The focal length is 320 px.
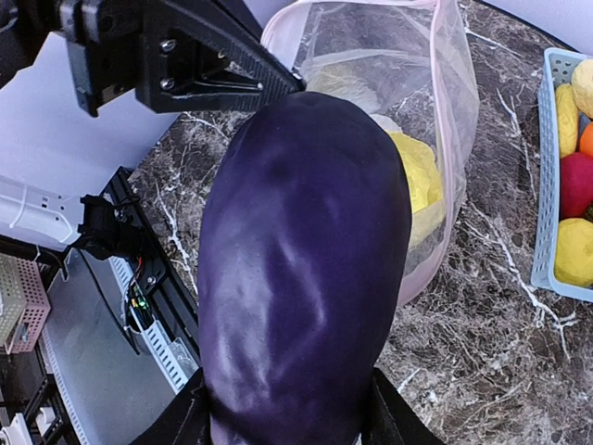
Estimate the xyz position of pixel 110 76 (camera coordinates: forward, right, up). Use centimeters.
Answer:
(12.4, -8.4, 7.0)

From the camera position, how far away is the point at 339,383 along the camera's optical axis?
7.1cm

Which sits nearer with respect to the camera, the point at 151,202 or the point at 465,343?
the point at 465,343

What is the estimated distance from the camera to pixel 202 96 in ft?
0.445

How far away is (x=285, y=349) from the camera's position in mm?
68

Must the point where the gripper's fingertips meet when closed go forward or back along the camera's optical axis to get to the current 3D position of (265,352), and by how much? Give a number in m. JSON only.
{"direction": "back", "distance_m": 0.025}

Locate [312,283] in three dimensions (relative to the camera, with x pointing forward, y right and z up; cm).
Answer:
(7.1, 0.6, -1.4)

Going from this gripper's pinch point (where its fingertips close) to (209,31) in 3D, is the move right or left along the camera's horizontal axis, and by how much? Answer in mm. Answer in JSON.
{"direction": "left", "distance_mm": 32}

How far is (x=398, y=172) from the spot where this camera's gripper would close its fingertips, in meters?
0.076

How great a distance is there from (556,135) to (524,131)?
0.101 meters

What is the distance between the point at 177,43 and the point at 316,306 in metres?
0.125

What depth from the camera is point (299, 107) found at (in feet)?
0.313

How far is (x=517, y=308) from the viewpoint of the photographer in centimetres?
28.4

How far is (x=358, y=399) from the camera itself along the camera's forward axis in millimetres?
75

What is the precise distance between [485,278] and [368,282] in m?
0.315

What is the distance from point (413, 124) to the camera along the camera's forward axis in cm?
39.2

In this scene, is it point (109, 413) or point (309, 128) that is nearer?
point (309, 128)

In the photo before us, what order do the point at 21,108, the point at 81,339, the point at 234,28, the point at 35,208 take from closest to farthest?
the point at 234,28
the point at 35,208
the point at 21,108
the point at 81,339

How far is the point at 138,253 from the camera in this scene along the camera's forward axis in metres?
0.517

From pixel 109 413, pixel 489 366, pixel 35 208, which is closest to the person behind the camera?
pixel 489 366

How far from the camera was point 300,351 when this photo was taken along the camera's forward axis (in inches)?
2.70

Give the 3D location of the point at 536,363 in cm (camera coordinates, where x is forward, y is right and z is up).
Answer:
(25.6, 28.0, -15.8)

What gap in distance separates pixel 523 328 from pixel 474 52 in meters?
0.395

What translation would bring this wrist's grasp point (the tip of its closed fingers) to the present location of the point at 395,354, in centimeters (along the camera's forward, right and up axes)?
(23.6, 12.3, -9.9)

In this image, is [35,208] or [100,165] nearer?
[35,208]

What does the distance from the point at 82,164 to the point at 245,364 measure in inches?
26.84

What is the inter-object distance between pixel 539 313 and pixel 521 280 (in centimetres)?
4.6
